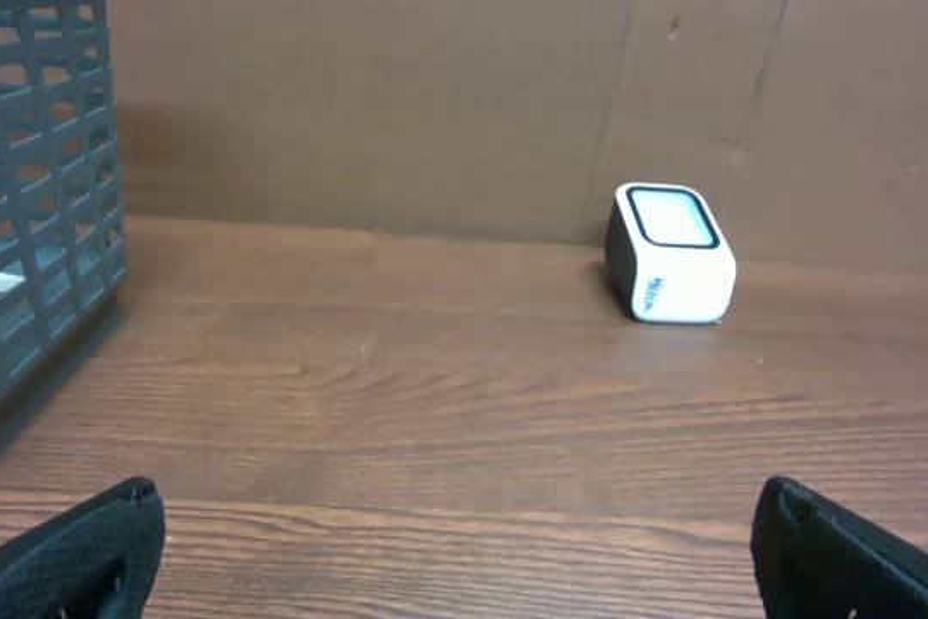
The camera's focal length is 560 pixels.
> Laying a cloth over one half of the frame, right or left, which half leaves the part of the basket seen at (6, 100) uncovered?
Right.
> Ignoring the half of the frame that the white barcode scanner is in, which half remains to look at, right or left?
Left.
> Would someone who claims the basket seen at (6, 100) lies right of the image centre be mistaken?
Yes.
